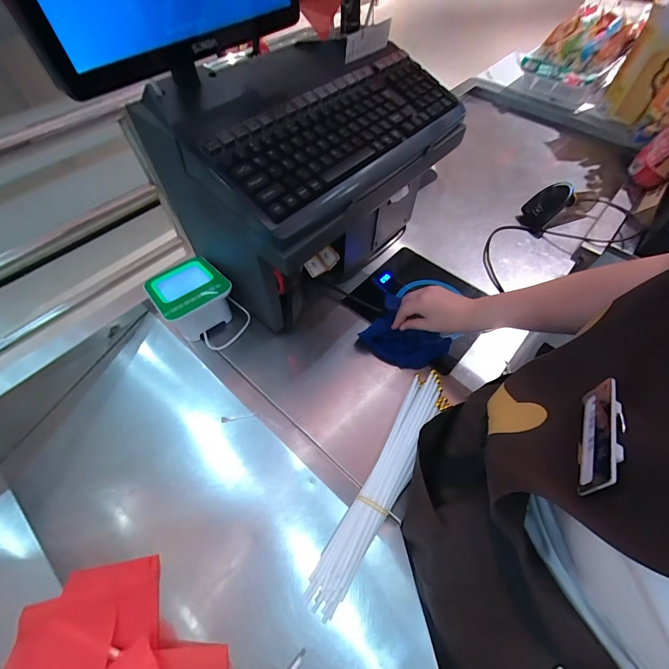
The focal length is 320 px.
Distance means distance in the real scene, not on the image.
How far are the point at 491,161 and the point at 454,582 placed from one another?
96.2cm

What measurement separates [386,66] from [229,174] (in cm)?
31.6

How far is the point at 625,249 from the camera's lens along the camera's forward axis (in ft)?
2.167

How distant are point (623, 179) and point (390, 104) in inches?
28.01

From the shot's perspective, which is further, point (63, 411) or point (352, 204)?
point (63, 411)

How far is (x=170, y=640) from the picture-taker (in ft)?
1.305

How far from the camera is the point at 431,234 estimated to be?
0.692 metres

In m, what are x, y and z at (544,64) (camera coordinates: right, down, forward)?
(0.586, -0.753, 0.898)

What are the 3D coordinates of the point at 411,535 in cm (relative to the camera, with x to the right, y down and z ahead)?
(9.3, 24.3, 39.0)

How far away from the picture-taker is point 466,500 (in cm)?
32.8

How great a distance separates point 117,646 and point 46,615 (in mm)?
115

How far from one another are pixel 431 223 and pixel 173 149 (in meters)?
0.522

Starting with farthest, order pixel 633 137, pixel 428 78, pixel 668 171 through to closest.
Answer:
pixel 633 137
pixel 668 171
pixel 428 78

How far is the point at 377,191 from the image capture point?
0.420 meters

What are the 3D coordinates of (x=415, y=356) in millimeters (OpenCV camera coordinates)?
(131, 35, 518)

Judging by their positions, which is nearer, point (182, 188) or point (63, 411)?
point (182, 188)

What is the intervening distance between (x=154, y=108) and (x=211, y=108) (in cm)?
6.2

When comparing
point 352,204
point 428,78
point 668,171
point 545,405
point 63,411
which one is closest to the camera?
point 545,405

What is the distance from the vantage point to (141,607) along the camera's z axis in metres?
0.411

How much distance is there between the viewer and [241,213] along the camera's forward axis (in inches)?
13.60

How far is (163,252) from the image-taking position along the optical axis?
1.190 m

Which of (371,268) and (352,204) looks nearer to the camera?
(352,204)

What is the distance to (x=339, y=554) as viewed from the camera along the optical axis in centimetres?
37.4
